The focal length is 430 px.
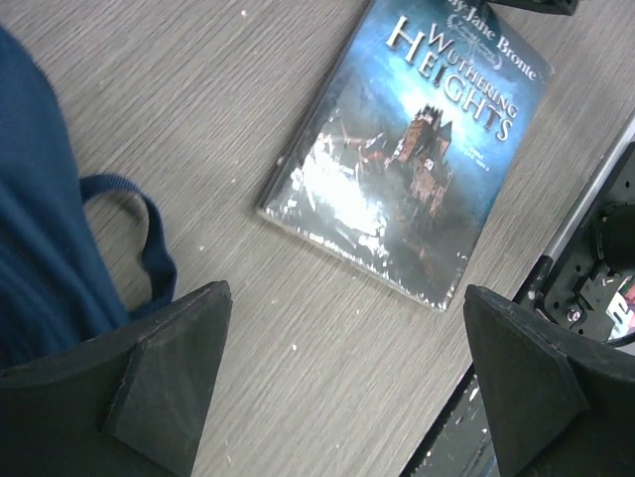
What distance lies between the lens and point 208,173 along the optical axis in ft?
0.863

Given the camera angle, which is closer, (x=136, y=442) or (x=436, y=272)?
(x=136, y=442)

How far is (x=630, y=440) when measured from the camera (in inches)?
2.28

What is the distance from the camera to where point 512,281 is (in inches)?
13.56

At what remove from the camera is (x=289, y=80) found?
27.8 cm

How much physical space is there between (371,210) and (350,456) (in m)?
0.173

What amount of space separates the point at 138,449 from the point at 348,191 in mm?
211

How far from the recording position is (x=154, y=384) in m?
0.096

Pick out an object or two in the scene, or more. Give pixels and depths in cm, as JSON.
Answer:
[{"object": "book", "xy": [408, 159], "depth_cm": 29.1}]

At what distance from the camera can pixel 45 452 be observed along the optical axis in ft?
0.213

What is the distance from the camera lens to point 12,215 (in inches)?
6.65

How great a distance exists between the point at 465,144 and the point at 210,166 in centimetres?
17.9

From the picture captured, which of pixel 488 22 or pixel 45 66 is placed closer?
pixel 45 66

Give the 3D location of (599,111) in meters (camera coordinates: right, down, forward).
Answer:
(0.263, -0.118, 0.376)

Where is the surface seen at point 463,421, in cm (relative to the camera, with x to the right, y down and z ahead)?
(11.6, 14.5, 32.9)

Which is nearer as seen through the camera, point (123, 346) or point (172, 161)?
point (123, 346)

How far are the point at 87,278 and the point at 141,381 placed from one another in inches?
4.53

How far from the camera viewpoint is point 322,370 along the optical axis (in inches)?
11.41
